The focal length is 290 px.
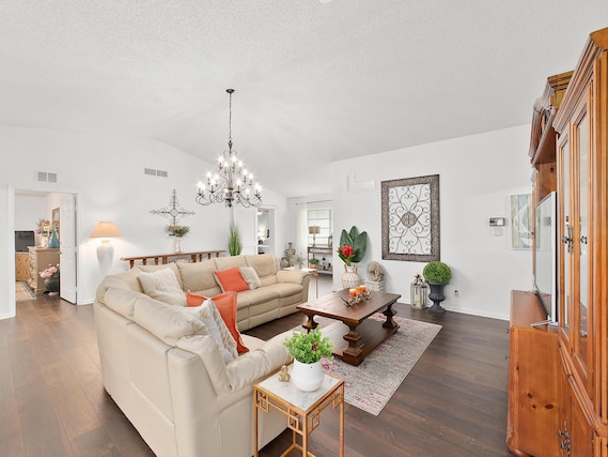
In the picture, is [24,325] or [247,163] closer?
[24,325]

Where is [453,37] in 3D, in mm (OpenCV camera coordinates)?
(1242, -1589, 2488)

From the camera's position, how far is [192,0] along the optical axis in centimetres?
210

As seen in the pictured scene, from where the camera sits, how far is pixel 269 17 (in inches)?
90.3

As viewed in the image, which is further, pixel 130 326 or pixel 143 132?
pixel 143 132

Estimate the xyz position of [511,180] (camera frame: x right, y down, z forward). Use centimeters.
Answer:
(294, -68, 428)

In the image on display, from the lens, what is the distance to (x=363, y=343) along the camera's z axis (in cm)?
328

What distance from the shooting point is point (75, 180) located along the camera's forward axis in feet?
15.8

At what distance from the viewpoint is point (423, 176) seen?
4962mm

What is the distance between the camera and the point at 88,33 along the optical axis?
2389 mm

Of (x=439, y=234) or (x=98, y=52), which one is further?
(x=439, y=234)

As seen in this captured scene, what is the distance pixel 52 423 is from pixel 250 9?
332 centimetres

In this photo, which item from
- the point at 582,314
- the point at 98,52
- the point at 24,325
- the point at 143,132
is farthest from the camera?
the point at 143,132

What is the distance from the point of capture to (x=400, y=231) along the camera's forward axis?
520 centimetres

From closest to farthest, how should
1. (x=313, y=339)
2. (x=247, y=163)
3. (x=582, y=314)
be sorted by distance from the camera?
(x=582, y=314) → (x=313, y=339) → (x=247, y=163)

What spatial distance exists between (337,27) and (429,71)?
1135 millimetres

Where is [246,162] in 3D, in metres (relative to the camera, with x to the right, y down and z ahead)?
(-1.27, -1.44, 6.23)

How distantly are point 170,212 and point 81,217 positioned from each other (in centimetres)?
156

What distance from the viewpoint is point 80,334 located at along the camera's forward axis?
3.55 meters

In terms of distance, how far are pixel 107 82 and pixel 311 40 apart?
8.06ft

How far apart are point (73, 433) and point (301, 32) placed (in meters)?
3.43

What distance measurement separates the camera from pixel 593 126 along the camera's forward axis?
0.92 m

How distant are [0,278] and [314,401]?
17.7ft
